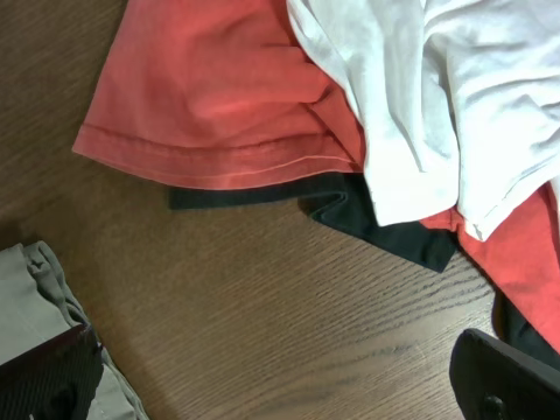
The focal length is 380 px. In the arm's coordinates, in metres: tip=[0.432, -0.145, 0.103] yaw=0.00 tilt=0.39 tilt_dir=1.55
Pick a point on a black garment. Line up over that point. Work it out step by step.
Black garment: at (331, 193)
Spot straight below the gripper: (274, 264)
Offset right in the picture ≈ 0.028 m
Offset up in the picture ≈ 0.040 m
Picture right, in the arm's axes = (cos(yaw), sin(yaw)) = (cos(0.00), sin(0.00)) = (1.000, 0.000)
Picture up, in the arm's axes = (-sin(yaw), cos(yaw)) = (0.000, 1.000)
Move = offset right × picture right + offset up × picture up = 0.028 × (1.000, 0.000) + 0.040 × (0.000, 1.000) = (0.028, 0.040) m
New position = tip + move = (0.432, -0.145) + (0.028, 0.040) = (0.460, -0.105) m
Distance to move = √(0.028² + 0.040²) = 0.049 m
Lined up before the move (within 0.02 m)? 0.049 ≥ 0.02, so no
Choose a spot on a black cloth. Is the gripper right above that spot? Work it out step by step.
Black cloth: at (518, 334)
Spot straight below the gripper: (274, 264)
Offset right in the picture ≈ 0.134 m
Offset up in the picture ≈ -0.037 m
Picture right, in the arm's axes = (cos(yaw), sin(yaw)) = (cos(0.00), sin(0.00)) = (1.000, 0.000)
Picture up, in the arm's axes = (-sin(yaw), cos(yaw)) = (0.000, 1.000)
Move = offset right × picture right + offset up × picture up = 0.134 × (1.000, 0.000) + (-0.037) × (0.000, 1.000) = (0.134, -0.037) m
New position = tip + move = (0.432, -0.145) + (0.134, -0.037) = (0.566, -0.182) m
Distance to move = √(0.134² + (-0.037)²) = 0.139 m
Lined up (within 0.02 m)? 0.139 ≥ 0.02, so no
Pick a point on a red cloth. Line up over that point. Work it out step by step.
Red cloth: at (221, 114)
Spot straight below the gripper: (274, 264)
Offset right in the picture ≈ -0.029 m
Offset up in the picture ≈ 0.080 m
Picture right, in the arm's axes = (cos(yaw), sin(yaw)) = (cos(0.00), sin(0.00)) = (1.000, 0.000)
Picture up, in the arm's axes = (-sin(yaw), cos(yaw)) = (0.000, 1.000)
Move = offset right × picture right + offset up × picture up = -0.029 × (1.000, 0.000) + 0.080 × (0.000, 1.000) = (-0.029, 0.080) m
New position = tip + move = (0.432, -0.145) + (-0.029, 0.080) = (0.403, -0.065) m
Distance to move = √((-0.029)² + 0.080²) = 0.085 m
Lined up before the move (within 0.02 m)? 0.085 ≥ 0.02, so no
